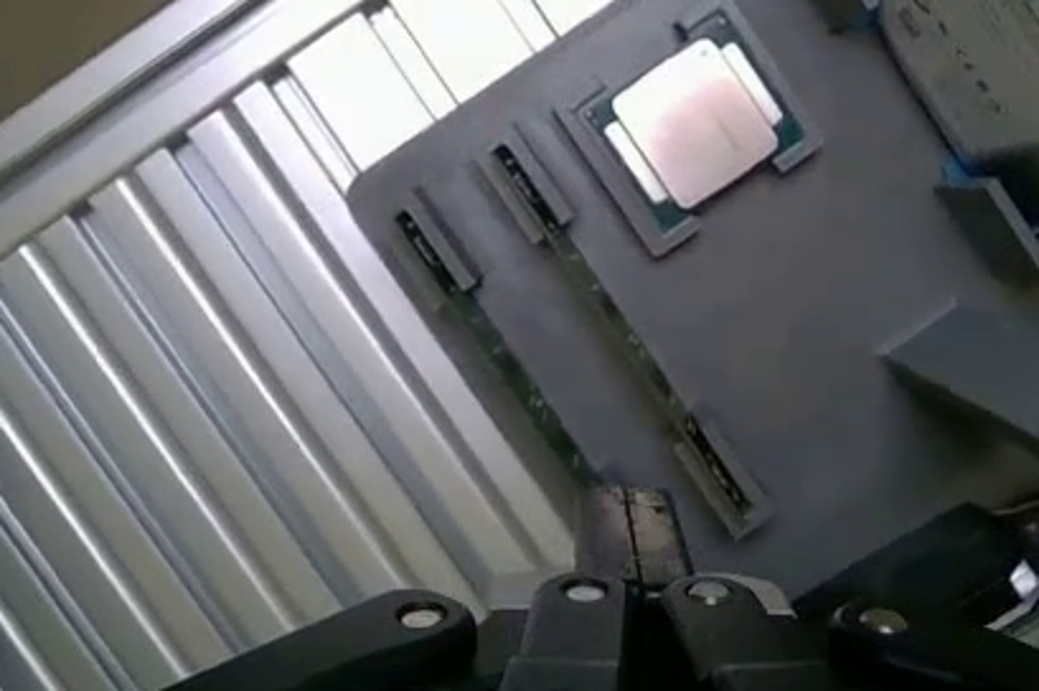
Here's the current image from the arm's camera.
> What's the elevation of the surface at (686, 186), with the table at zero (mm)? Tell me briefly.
It's 23 mm up.
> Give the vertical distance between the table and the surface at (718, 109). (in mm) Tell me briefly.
Its height is 23 mm.
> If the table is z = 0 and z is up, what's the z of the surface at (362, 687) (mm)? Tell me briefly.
It's 239 mm up.
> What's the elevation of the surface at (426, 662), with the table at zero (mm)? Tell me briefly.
It's 235 mm up.
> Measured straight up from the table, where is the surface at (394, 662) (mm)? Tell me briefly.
It's 237 mm up.
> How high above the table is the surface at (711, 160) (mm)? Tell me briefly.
It's 23 mm up.
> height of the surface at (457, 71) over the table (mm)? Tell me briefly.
It's 0 mm up.
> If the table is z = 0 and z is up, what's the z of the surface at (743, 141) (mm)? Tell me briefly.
Its height is 23 mm.
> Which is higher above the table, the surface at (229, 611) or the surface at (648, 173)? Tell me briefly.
The surface at (648, 173) is higher.
